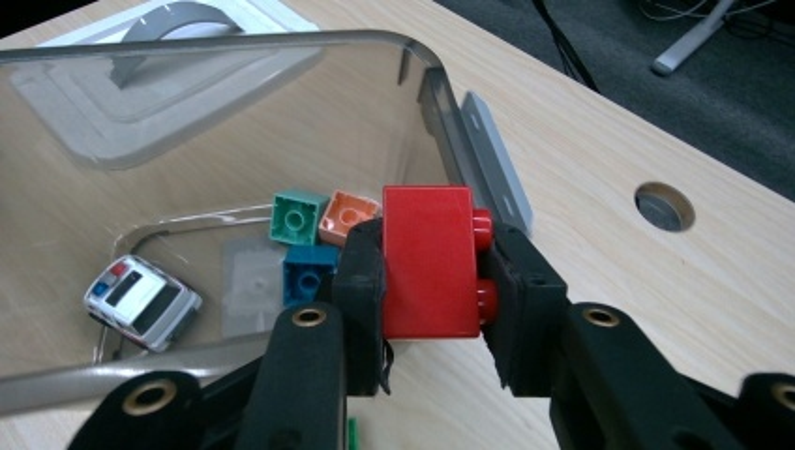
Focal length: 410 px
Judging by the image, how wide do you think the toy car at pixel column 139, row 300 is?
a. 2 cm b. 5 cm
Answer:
b.
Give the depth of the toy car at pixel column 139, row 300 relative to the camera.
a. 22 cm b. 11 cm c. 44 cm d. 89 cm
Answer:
a.
